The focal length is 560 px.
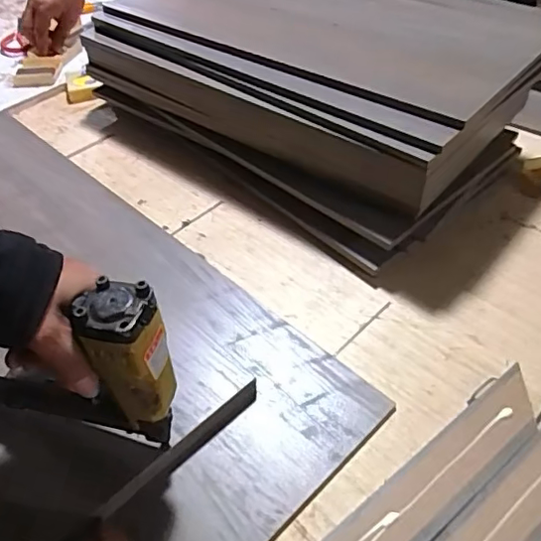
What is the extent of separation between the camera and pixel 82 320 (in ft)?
1.06

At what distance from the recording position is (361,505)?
42.0cm

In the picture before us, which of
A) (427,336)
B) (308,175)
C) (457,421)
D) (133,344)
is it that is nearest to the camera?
(133,344)

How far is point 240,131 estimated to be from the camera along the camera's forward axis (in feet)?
2.11

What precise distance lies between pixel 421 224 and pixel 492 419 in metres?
0.20

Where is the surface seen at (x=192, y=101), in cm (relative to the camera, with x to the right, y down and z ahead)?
(-9.6, -20.7, 66.6)

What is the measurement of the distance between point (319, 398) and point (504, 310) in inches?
8.02

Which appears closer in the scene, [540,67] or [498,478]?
[498,478]

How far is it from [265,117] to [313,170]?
0.08m

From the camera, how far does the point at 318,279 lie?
58.0 cm

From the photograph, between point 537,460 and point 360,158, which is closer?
point 537,460

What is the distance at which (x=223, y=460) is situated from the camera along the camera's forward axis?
1.454ft

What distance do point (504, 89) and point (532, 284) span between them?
0.631 feet

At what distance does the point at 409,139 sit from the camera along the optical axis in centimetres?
51.8

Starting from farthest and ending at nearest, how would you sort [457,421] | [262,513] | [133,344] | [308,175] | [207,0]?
1. [207,0]
2. [308,175]
3. [457,421]
4. [262,513]
5. [133,344]

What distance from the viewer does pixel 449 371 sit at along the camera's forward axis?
1.653 feet

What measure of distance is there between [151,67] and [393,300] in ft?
1.34

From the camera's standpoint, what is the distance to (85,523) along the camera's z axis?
395mm

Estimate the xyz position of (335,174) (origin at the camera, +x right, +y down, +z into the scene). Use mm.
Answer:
(67, -102, 590)

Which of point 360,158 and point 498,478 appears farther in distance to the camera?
point 360,158

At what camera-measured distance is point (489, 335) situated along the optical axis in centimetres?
52.9

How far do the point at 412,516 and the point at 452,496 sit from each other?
0.110 feet

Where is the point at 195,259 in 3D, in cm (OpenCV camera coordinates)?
(-8.2, -1.3, 59.7)
